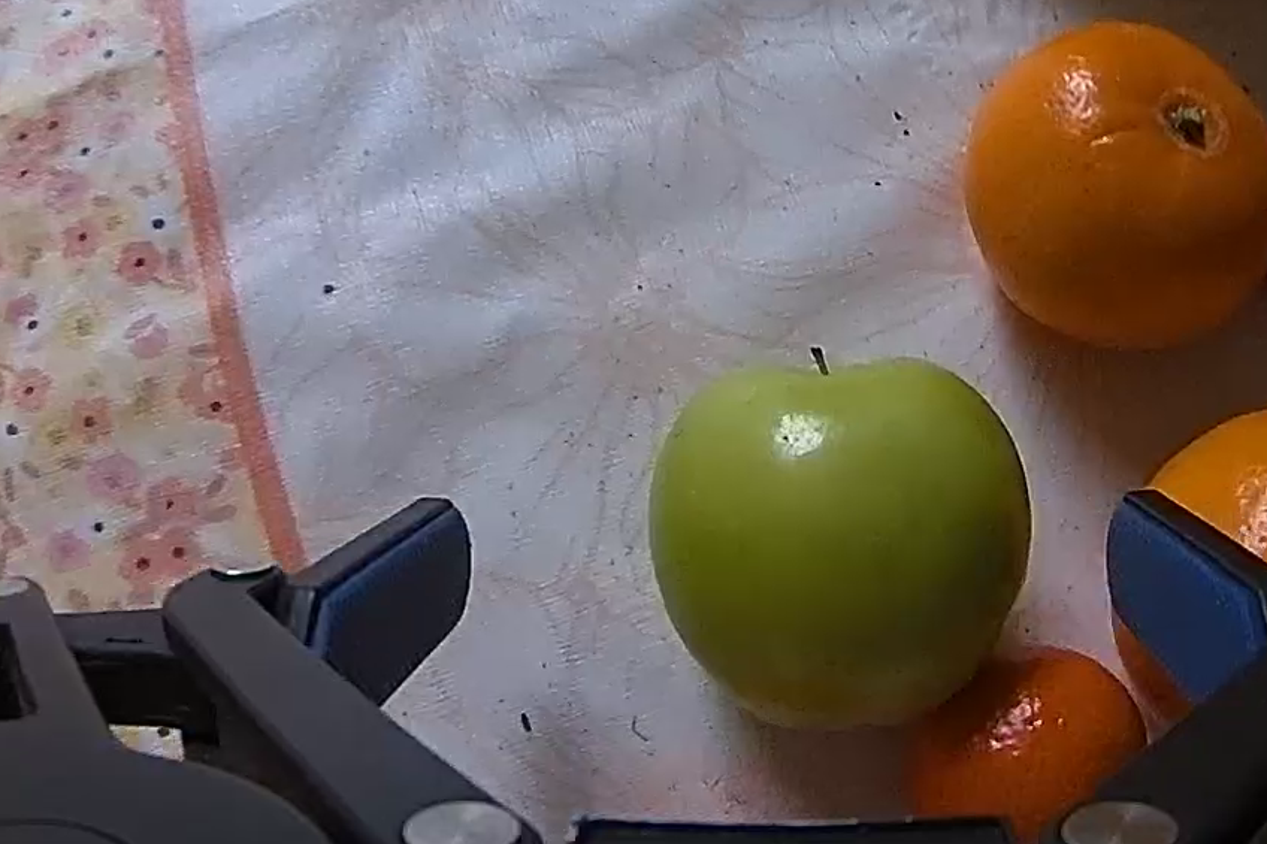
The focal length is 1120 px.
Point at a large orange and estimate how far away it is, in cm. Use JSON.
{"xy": [1119, 162], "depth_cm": 17.1}
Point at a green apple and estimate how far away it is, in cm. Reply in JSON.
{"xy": [837, 526], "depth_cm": 13.7}
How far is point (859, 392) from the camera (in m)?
0.148
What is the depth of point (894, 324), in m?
0.200
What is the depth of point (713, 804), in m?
0.163
